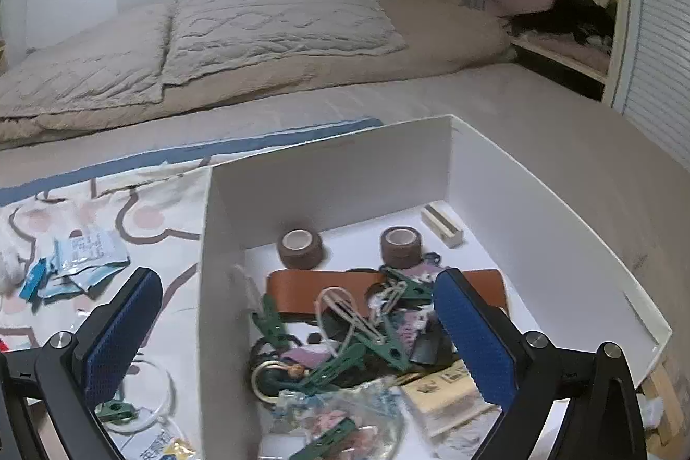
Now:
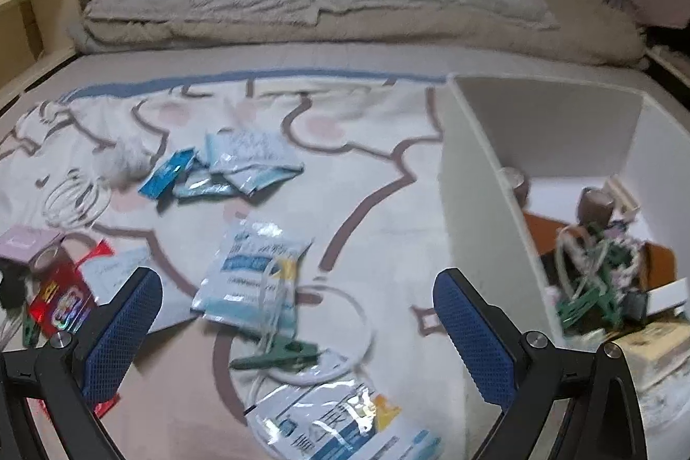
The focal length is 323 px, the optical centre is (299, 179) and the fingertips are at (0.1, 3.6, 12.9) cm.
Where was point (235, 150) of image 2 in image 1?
[75, 254]
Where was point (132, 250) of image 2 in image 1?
[20, 345]
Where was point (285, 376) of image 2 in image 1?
[115, 427]
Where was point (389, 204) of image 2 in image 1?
[191, 284]
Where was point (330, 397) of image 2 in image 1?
[144, 441]
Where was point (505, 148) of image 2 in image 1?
[298, 208]
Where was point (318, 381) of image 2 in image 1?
[135, 430]
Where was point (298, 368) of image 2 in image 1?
[126, 421]
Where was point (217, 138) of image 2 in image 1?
[64, 244]
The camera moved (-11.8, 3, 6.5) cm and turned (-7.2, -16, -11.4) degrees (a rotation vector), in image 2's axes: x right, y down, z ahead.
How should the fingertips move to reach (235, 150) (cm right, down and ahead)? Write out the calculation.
Match in image 1: (75, 254)
Lens distortion: too large to triangulate
Estimated depth: about 32.1 cm
Right of the camera = (x - centre x) * depth / focal length = (235 - 299) * 32.1 / 323 = -6.4 cm
Down from the camera = (y - centre y) * depth / focal length = (150 - 179) * 32.1 / 323 = -2.9 cm
Offset = (right, down, depth) - fingertips = (-6.4, -2.9, 32.1) - (0.1, 3.6, 12.9) = (-6.5, -6.5, 19.2) cm
Between the fingers? no
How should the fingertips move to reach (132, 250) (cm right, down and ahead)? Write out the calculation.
Match in image 1: (20, 345)
Lens distortion: too large to triangulate
Estimated depth: about 24.6 cm
Right of the camera: about -14.3 cm
Down from the camera: about 6.1 cm
Offset = (right, down, depth) - fingertips = (-14.3, 6.1, 24.6) - (0.1, 3.6, 12.9) = (-14.4, 2.5, 11.7) cm
Between the fingers? no
